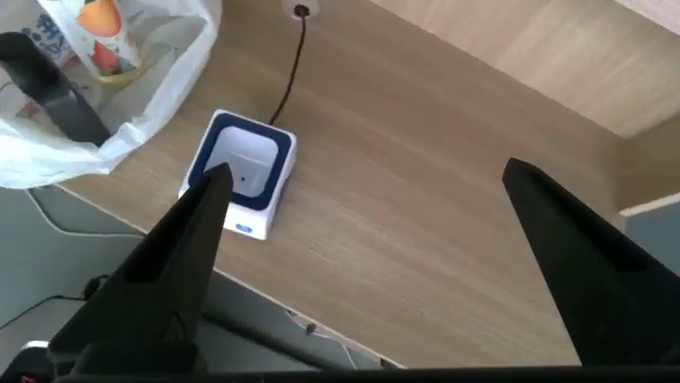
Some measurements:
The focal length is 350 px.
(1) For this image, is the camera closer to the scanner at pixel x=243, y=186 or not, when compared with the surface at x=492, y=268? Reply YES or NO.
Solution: YES
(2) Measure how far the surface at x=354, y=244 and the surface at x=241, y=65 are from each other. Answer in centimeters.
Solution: 28.6 cm
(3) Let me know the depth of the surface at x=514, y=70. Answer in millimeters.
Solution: 515 mm
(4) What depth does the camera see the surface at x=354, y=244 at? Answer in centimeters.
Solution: 42.3 cm
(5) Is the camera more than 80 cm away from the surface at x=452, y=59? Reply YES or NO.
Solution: NO
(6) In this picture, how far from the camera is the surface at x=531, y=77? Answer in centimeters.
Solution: 50.9 cm
